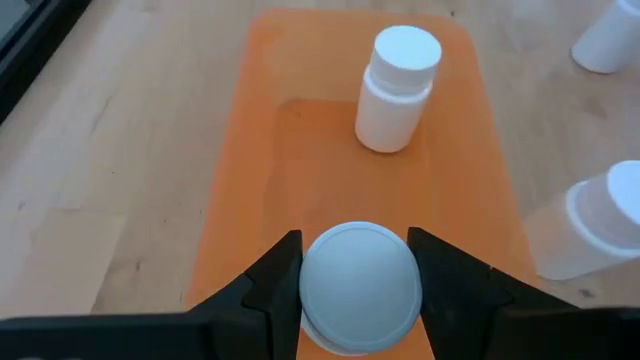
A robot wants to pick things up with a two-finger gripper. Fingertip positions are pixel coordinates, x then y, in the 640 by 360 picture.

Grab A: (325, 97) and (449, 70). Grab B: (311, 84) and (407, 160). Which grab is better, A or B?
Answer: A

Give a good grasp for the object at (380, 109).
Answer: [[345, 79], [444, 104]]

